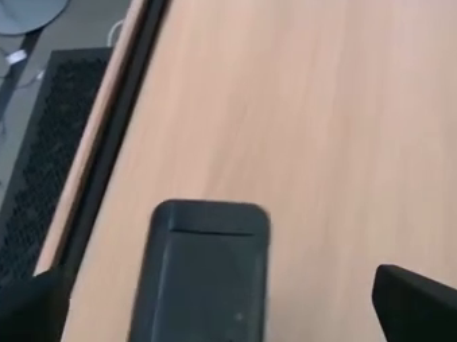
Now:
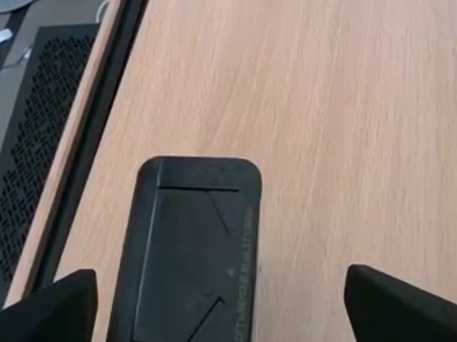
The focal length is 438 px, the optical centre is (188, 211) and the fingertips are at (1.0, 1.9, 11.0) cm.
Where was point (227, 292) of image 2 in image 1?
[237, 337]
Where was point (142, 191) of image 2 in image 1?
[155, 235]
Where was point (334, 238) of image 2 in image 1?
[343, 263]
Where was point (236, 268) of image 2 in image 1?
[246, 313]
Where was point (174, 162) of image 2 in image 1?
[186, 205]
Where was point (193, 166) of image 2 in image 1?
[204, 210]
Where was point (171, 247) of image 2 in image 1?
[183, 290]
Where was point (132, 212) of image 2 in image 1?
[146, 255]
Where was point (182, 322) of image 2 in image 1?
out of view
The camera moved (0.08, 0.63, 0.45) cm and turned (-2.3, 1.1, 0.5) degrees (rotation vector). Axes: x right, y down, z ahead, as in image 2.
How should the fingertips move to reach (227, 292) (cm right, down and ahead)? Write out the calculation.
Match in image 1: (237, 337)
Lens distortion: small
Corrected for the turn = (237, 337) rotated by (2.3, -1.1, -0.5) degrees = (229, 318)
Shift in y = 318 − 292 = 26 px
Pixels from centre = 318 − 211 = 107 px
Depth = (focal length × move down − pixels from centre × move ahead) / shift = (438 × 0.63 − 107 × 0.45) / 26 = (275.94 − 48.15) / 26 = 227.79 / 26 = 8.8 cm
Right of the camera = (x − centre x) × depth / focal length = (227 − 188) × 8.8 / 438 = 0.8 cm
Down from the camera = (y − centre y) × depth / focal length = (292 − 211) × 8.8 / 438 = 1.6 cm
Offset = (right, down, depth) − fingertips = (0.8, 1.6, 8.8) − (1.0, 1.9, 11.0) = (-0.2, -0.3, -2.2) cm
Would the fingertips close on that exact spot? maybe
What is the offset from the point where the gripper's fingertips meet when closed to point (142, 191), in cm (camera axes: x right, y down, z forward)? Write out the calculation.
Match in image 1: (155, 235)
Lens distortion: small
Corrected for the turn = (155, 235) rotated by (2.3, -1.1, -0.5) degrees = (147, 218)
Shift in y = 218 − 191 = 27 px
Pixels from centre = 218 − 211 = 7 px
Depth = (focal length × move down − pixels from centre × move ahead) / shift = (438 × 0.63 − 7 × 0.45) / 27 = (275.94 − 3.15) / 27 = 272.79 / 27 = 10.1 cm
Right of the camera = (x − centre x) × depth / focal length = (142 − 188) × 10.1 / 438 = -1.1 cm
Down from the camera = (y − centre y) × depth / focal length = (191 − 211) × 10.1 / 438 = -0.5 cm
Offset = (right, down, depth) − fingertips = (-1.1, -0.5, 10.1) − (1.0, 1.9, 11.0) = (-2.1, -2.4, -0.9) cm
Would the fingertips close on that exact spot? no
